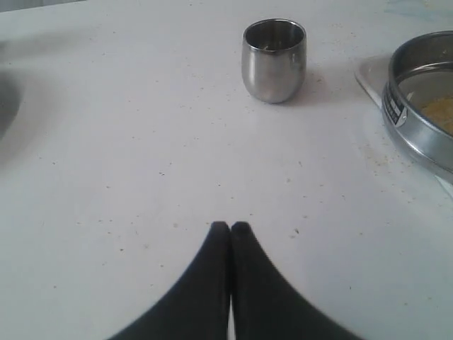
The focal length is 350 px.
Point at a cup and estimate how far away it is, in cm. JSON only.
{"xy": [274, 59], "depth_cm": 38.2}
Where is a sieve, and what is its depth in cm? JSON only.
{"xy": [417, 117], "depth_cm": 30.6}
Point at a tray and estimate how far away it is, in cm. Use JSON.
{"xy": [369, 74], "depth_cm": 43.4}
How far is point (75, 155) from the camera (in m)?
0.40
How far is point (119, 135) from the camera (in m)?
0.41
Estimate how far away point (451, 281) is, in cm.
27.2
